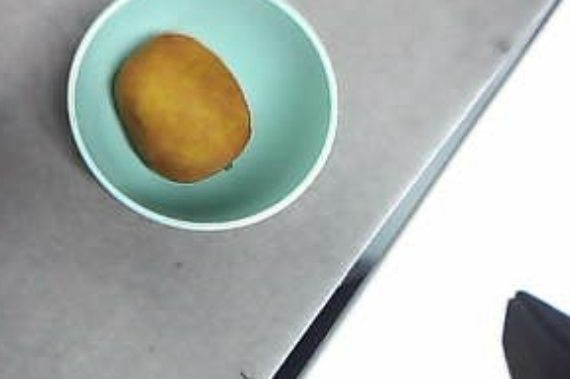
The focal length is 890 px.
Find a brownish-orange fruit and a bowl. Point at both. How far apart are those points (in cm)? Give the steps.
Brownish-orange fruit: pixel (176, 95), depth ≈ 40.6 cm
Bowl: pixel (265, 40), depth ≈ 43.2 cm
Difference in the image plane ≈ 5.1 cm
Depth difference = 43.2 - 40.6 = 2.6 cm
Distance = √(difference in the image plane² + depth difference²) = √(5.1² + 2.6²) = 5.7 cm
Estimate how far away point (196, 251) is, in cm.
42.8
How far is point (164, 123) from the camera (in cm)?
40.3
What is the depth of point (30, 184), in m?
0.432
